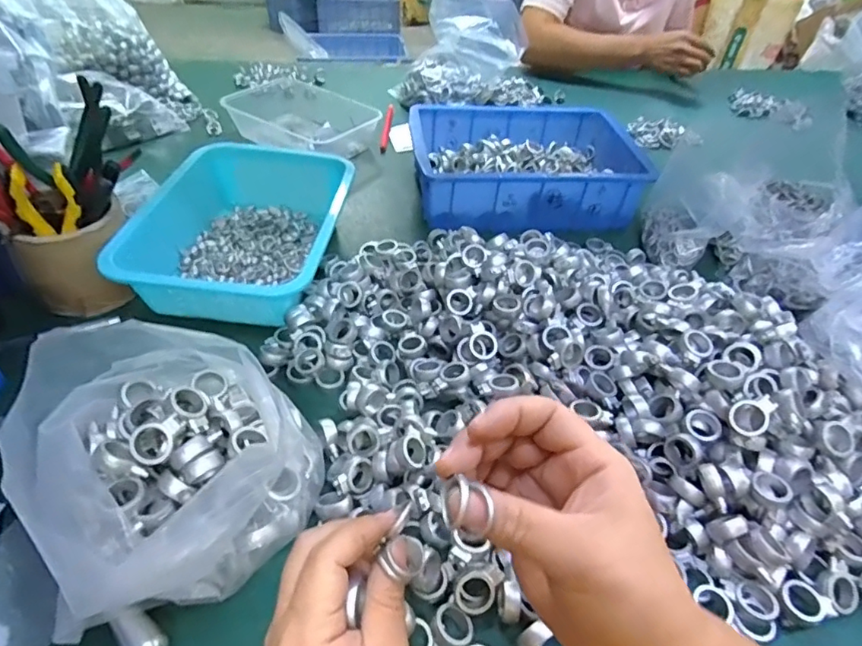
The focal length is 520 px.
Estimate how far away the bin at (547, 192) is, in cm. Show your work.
Endpoints: (414, 168), (655, 168)
Actual span: about 33.2 cm
Apparent span = 655 - 414 = 241 px
Distance = focal length * actual span / apparent span = 520 * 33.2 / 241 = 71.6 cm
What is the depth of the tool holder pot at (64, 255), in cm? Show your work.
Endpoints: (12, 260), (124, 218)
Actual span: about 11.7 cm
Apparent span = sqrt((124 - 12)^2 + (260 - 218)^2) = 120 px
Distance = focal length * actual span / apparent span = 520 * 11.7 / 120 = 50.7 cm
